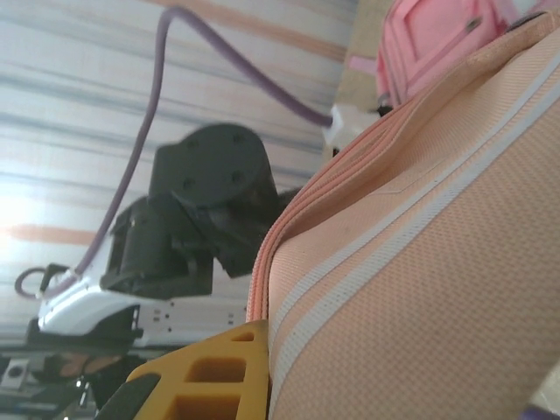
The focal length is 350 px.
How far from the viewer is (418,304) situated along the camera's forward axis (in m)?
0.055

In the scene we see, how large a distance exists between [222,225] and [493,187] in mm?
144

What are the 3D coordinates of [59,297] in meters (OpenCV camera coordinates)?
(-0.235, 0.096, 0.366)

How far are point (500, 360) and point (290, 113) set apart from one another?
804mm

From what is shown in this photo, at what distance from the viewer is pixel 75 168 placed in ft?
2.313

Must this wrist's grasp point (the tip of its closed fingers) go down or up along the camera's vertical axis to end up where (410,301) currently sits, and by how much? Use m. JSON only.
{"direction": "up", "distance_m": 0.019}

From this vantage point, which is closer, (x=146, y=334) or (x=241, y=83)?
(x=146, y=334)

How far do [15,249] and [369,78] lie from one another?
792 millimetres

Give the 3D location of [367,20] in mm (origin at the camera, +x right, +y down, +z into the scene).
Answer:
(178, -371, 677)

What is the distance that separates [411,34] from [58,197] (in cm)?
71.1

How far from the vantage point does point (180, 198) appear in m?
0.180

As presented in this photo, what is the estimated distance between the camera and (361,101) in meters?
0.658

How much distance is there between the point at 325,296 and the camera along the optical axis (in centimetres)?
6.5

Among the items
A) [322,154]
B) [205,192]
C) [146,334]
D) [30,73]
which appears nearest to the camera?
[205,192]

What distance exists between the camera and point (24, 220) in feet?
2.299

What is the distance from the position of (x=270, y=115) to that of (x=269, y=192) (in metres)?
0.643

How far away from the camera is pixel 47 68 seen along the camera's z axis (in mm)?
645

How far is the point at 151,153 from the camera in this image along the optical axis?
74.5 centimetres

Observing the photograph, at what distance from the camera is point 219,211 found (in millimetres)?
178

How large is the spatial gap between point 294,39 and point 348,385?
825 millimetres

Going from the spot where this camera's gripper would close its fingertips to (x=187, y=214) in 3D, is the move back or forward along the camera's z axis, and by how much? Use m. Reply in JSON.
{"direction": "forward", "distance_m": 0.098}

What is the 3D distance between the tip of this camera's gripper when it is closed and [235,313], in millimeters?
455

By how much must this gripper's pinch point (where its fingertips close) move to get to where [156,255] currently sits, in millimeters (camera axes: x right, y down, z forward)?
(-89, 1, 155)

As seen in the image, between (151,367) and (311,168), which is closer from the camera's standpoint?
(151,367)

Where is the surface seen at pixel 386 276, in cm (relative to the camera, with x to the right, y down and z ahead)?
(1.9, 1.2, 6.1)

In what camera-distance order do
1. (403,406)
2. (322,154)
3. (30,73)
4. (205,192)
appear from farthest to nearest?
(322,154)
(30,73)
(205,192)
(403,406)

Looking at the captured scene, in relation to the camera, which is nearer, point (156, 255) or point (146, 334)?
point (156, 255)
